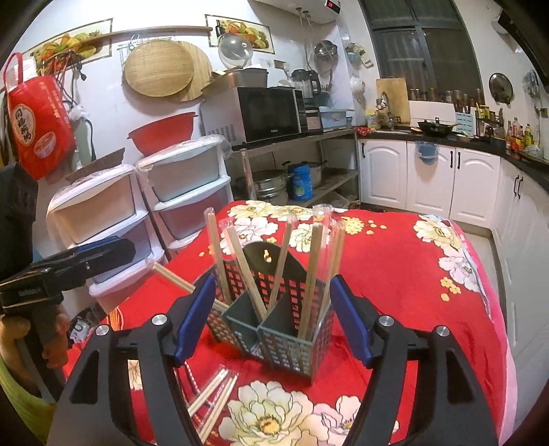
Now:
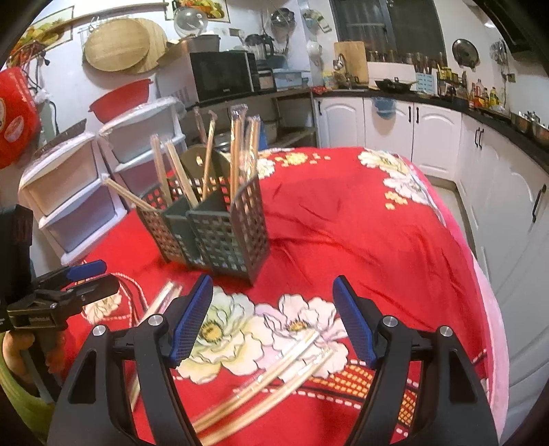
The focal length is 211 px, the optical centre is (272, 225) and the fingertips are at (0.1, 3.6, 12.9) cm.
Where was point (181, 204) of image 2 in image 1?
[242, 302]
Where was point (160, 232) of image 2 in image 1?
[216, 322]
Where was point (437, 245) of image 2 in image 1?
[482, 344]
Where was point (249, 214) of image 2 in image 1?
[324, 332]
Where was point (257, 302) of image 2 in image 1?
[316, 401]
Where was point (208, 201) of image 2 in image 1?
[277, 308]
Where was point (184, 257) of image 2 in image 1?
[240, 347]
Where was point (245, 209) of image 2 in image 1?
[322, 332]
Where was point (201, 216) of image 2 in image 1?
[274, 334]
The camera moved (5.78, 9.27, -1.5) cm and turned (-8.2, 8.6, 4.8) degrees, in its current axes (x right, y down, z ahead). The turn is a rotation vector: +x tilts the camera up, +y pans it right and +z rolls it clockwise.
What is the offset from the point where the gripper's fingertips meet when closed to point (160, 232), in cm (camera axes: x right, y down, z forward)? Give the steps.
Match in image 1: (216, 322)
Lens distortion: too large to triangulate
Depth ≈ 27.9 cm
Right of the camera ≈ -16.4 cm
Down from the camera ≈ 1.0 cm
Offset = (right, down, depth) − fingertips = (-16.4, 1.0, 27.9) − (0.1, 3.6, 12.9) = (-16.5, -2.6, 15.0) cm
Between the fingers? no
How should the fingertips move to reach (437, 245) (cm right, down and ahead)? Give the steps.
Match in image 1: (482, 344)
Lens distortion: too large to triangulate
Depth ≈ 23.1 cm
Right of the camera ≈ 23.4 cm
Down from the camera ≈ 2.8 cm
Offset = (right, down, depth) − fingertips = (23.4, 2.8, 23.1) − (0.1, 3.6, 12.9) = (23.3, -0.8, 10.2) cm
Between the fingers? no
